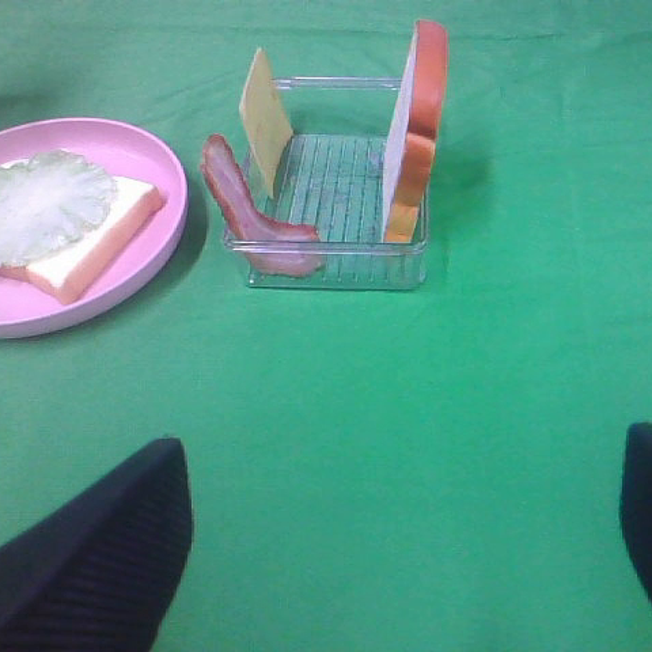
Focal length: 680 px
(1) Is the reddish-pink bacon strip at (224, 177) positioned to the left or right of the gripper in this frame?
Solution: left
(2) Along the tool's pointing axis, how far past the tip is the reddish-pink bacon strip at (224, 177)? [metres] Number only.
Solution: 0.334
